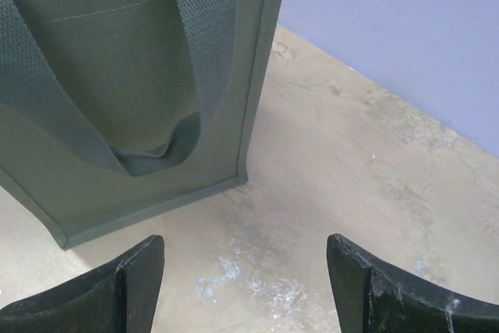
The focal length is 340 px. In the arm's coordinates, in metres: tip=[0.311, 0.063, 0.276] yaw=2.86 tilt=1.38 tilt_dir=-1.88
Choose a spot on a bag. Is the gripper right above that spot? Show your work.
Bag: at (113, 103)
Where the gripper would land: (221, 327)
Offset right in the image ≈ -0.091 m
Offset up in the image ≈ 0.124 m
Image right, in the arm's axes = (cos(yaw), sin(yaw)) = (cos(2.86), sin(2.86)) = (-0.961, 0.278)
Image up, in the arm's axes = (-sin(yaw), cos(yaw)) = (-0.278, -0.961)
Move = offset right * image right + offset up * image up = -0.091 * (-0.961, 0.278) + 0.124 * (-0.278, -0.961) = (0.053, -0.144) m
Goal = tip + move = (0.311, 0.063) + (0.053, -0.144) = (0.364, -0.081) m
Length of the move = sqrt(0.053^2 + (-0.144)^2) = 0.153 m
Lined up (within 0.02 m)? 0.153 >= 0.02, so no
